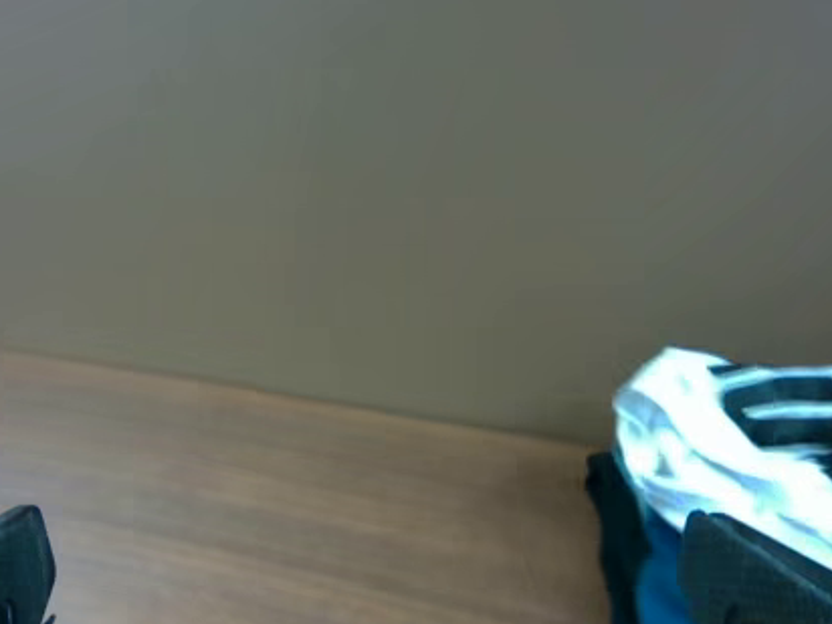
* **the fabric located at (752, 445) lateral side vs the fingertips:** right
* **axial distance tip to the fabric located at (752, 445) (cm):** 26
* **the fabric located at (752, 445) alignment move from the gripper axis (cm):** right 23, down 17
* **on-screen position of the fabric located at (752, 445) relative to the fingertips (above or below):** above
